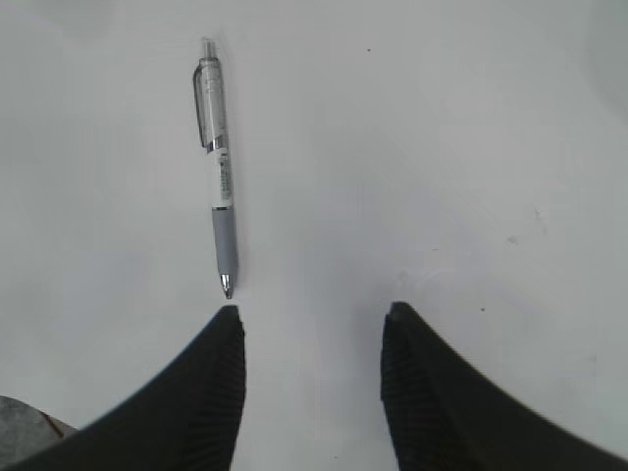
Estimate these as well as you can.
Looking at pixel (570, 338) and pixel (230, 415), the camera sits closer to pixel (230, 415).
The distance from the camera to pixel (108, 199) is 11.6 inches.
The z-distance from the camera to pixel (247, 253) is 11.4 inches.
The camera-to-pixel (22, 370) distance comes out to 12.5 inches.
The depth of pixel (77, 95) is 11.3 inches.
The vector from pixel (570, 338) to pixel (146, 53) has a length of 11.5 inches.
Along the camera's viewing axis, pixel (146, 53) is 11.0 inches out.
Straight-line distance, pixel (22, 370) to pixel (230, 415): 11.3 inches.
